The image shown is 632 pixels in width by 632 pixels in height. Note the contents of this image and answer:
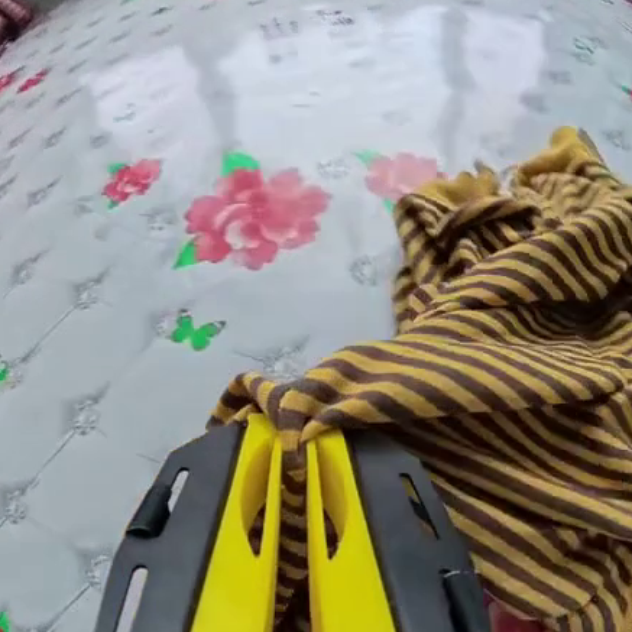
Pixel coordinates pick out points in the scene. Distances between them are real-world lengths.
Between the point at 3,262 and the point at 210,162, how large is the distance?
270 mm

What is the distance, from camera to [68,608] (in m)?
0.224

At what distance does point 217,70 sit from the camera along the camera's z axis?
1.690ft

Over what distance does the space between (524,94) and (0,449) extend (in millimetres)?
675

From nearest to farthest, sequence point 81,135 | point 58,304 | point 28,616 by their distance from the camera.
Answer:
point 28,616, point 58,304, point 81,135

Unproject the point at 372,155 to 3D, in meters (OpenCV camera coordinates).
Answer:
(0.054, -0.159, 0.391)

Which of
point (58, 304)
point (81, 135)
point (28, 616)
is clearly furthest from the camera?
point (81, 135)

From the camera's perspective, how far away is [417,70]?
462 millimetres

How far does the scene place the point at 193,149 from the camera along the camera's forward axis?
432 mm

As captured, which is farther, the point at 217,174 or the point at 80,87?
the point at 80,87

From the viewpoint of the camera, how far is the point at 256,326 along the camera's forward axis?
1.038ft

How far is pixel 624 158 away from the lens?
37.4cm

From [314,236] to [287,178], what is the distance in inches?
3.12

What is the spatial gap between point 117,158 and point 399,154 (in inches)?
12.68

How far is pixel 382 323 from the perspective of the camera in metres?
0.304

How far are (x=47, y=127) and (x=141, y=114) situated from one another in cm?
19.1

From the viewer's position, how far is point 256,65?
506mm

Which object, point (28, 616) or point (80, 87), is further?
point (80, 87)

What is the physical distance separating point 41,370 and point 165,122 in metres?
0.330

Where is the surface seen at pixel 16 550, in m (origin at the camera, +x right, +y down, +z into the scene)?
(-0.260, 0.184, 0.248)

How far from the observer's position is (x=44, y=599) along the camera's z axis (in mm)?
227

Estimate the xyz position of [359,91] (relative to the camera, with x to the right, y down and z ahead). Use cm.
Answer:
(5.0, -26.3, 44.7)
